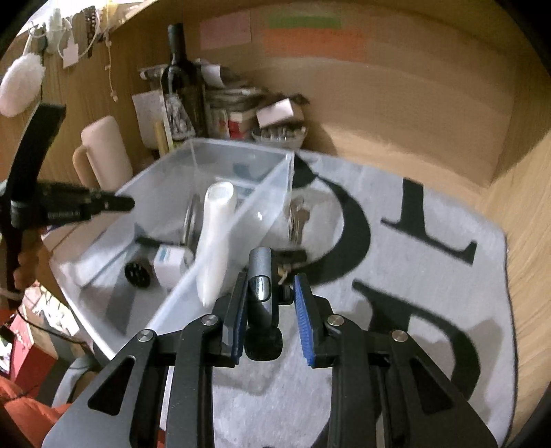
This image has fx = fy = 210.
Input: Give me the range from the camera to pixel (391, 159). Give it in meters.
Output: 0.360 m
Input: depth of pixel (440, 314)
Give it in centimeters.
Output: 15.3 cm
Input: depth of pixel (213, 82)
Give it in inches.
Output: 12.4 in
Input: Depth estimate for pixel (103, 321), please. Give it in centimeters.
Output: 15.7 cm
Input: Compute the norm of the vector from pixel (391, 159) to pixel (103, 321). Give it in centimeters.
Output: 52.1 cm
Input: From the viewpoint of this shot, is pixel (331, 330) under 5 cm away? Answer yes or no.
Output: no
